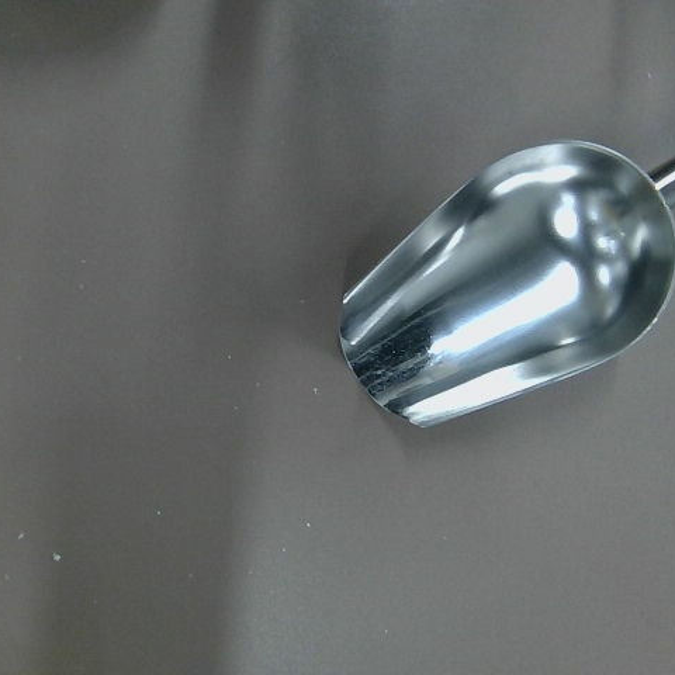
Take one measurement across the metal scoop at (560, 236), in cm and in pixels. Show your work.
Physical size ≈ 9.5 cm
Edge pixels: (529, 149), (605, 360)
Size in pixels = √((605 - 529)² + (360 - 149)²) = 224 px
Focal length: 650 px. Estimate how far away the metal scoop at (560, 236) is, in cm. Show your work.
Depth = focal length · physical size / size in pixels = 650 · 9.5 / 224 = 27.6 cm
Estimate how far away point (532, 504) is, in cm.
30.7
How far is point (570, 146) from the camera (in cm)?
27.2
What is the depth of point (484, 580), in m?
0.30
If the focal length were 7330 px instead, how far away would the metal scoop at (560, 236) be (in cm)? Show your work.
Depth = focal length · physical size / size in pixels = 7330 · 9.5 / 224 = 310.9 cm
